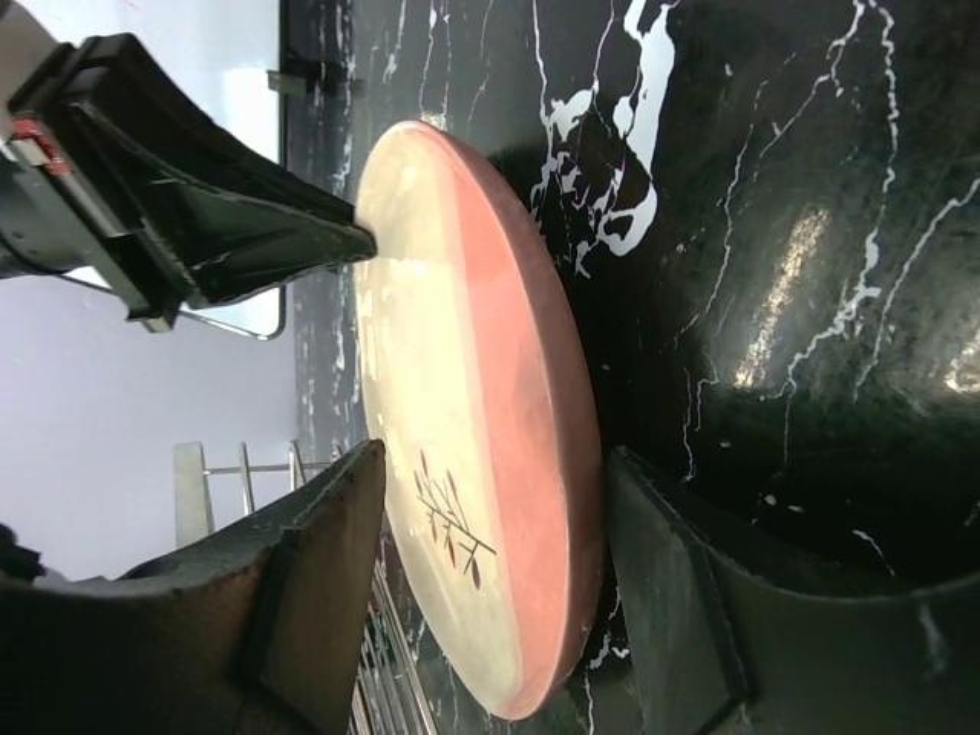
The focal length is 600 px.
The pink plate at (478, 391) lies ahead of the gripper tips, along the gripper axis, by 4 cm.
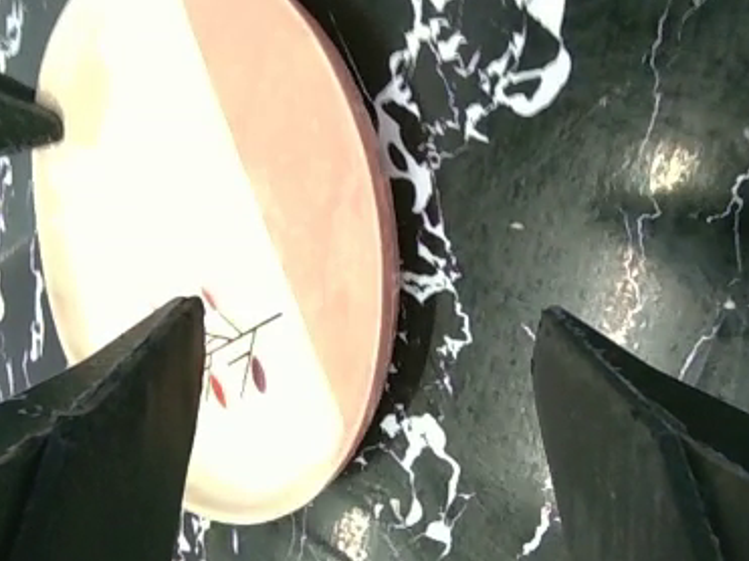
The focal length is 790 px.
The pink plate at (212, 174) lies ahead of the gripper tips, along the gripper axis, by 10 cm.
